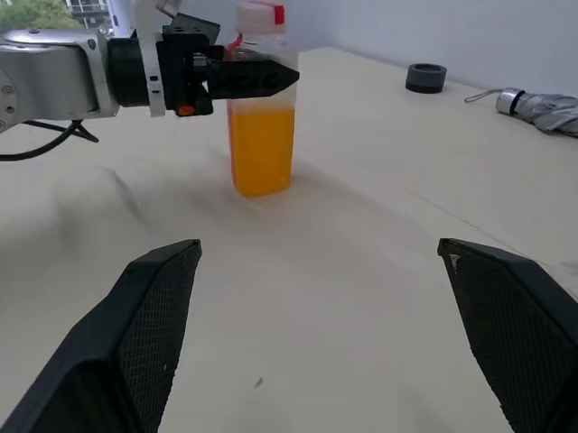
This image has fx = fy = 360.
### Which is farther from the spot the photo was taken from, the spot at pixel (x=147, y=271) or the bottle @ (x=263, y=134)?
bottle @ (x=263, y=134)

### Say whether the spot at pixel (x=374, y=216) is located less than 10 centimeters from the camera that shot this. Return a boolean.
False

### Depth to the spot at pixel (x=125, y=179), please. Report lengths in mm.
398

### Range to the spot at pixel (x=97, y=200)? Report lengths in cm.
36.5

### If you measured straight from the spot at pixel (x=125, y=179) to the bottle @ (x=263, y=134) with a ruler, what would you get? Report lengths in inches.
6.8

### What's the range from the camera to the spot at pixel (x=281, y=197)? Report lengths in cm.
36.6

